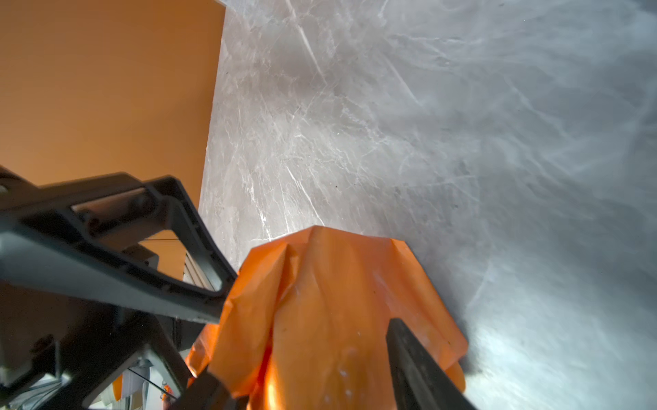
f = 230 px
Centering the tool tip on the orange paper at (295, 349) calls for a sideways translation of 1 cm to the left.
